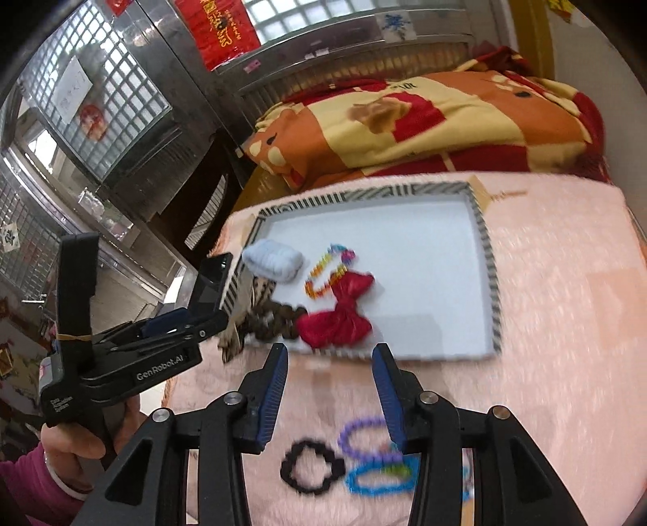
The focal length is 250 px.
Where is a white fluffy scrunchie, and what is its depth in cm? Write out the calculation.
Pixel: (275, 259)
Opposite edges: (264, 278), (279, 242)
Apparent span = √((279 − 264)² + (278 − 242)²) = 39 px
Actual span ≈ 5.4 cm
Depth = focal length × actual span / apparent span = 250 × 5.4 / 39 = 34.6 cm
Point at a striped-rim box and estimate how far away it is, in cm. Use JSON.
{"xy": [491, 279], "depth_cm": 21.2}
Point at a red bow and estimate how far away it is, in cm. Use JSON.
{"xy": [338, 314], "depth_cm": 26.6}
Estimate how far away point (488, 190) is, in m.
0.282
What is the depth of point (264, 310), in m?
0.311
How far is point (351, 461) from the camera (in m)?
0.200
